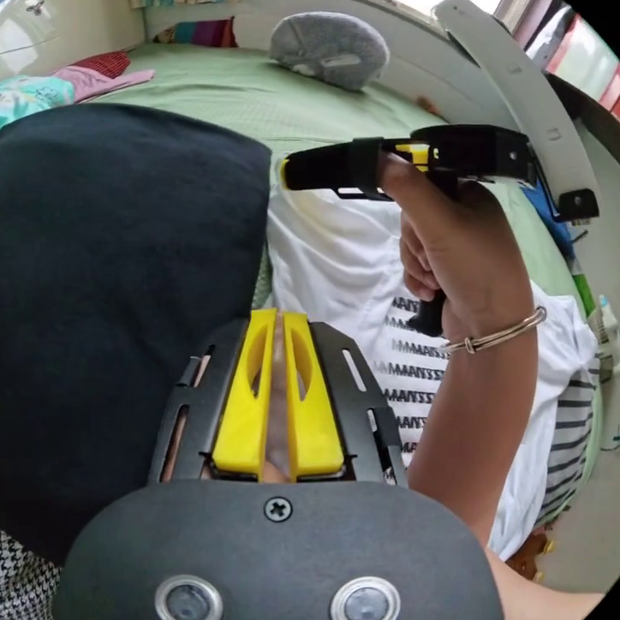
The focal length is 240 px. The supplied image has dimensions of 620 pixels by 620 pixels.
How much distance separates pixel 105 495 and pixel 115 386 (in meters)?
0.072

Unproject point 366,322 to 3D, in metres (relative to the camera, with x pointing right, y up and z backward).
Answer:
(0.071, -0.015, -0.300)

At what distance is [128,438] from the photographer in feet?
0.345

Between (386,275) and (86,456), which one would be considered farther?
(386,275)

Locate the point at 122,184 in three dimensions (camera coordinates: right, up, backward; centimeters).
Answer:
(-14.5, 10.3, -13.8)

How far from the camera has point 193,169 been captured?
0.593 feet

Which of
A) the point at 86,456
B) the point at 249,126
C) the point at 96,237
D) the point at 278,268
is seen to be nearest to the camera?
the point at 86,456

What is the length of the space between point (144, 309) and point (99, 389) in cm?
6.0

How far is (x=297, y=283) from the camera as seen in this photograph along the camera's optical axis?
0.252 m

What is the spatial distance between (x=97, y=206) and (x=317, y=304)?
222 millimetres

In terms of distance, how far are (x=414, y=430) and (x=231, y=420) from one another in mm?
284

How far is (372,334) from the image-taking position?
0.984ft

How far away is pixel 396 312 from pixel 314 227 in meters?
0.161

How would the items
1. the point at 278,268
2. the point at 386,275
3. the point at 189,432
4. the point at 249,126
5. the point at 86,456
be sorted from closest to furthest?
the point at 189,432 < the point at 86,456 < the point at 278,268 < the point at 386,275 < the point at 249,126

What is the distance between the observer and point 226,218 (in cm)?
19.0

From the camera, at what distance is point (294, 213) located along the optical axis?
0.872 ft

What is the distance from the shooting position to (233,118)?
423 millimetres

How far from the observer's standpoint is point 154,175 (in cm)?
15.7

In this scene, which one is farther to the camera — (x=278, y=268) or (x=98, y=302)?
(x=278, y=268)

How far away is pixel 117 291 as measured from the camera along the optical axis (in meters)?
0.126

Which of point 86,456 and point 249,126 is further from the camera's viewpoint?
point 249,126

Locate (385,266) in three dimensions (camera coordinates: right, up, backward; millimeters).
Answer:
(108, 62, -332)
